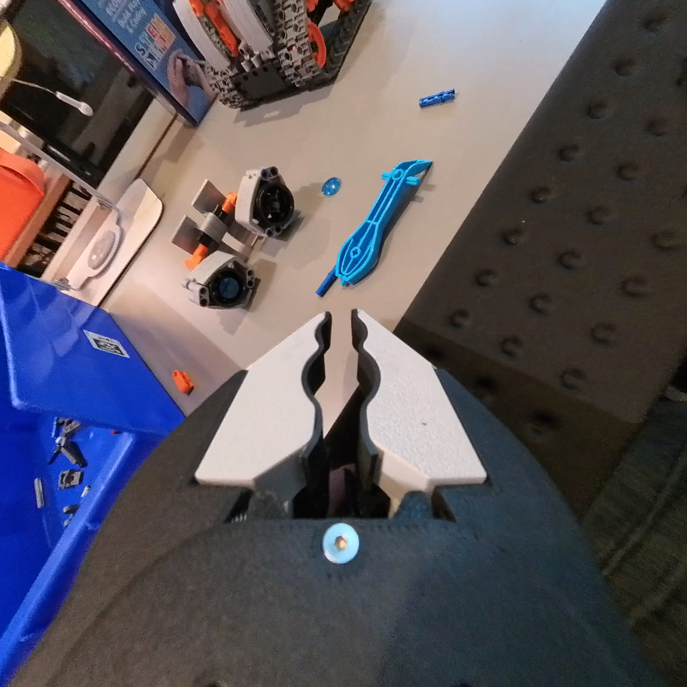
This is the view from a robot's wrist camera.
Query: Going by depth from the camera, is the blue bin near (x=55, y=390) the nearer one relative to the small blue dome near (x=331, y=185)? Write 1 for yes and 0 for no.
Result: 1
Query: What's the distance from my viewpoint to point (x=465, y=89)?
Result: 19 cm
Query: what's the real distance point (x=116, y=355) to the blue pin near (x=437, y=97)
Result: 33 cm
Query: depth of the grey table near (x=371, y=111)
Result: 23 cm
